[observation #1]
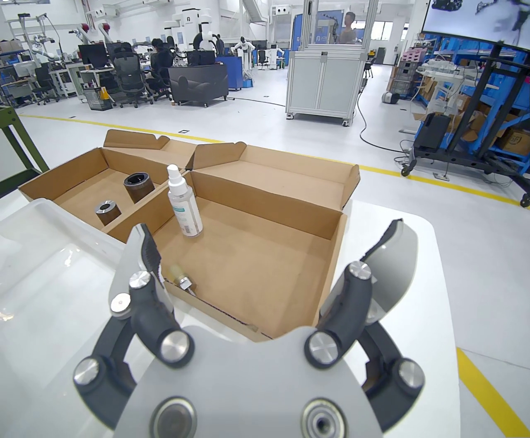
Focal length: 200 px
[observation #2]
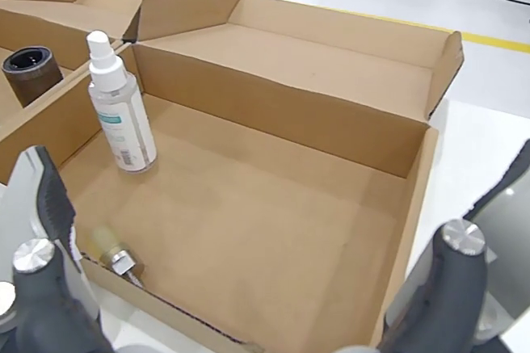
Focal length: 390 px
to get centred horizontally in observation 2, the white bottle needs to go right.
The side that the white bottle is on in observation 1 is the left.
